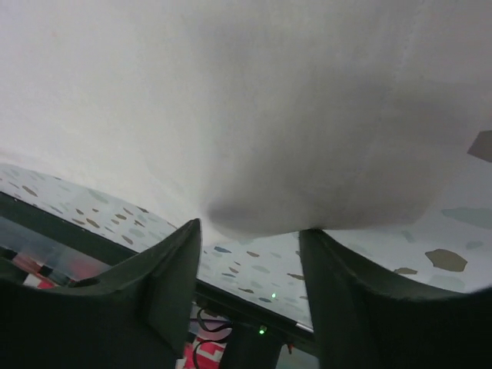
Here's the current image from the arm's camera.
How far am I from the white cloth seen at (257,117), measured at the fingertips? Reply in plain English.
The gap from the gripper tips to the white cloth is around 5.8 centimeters.
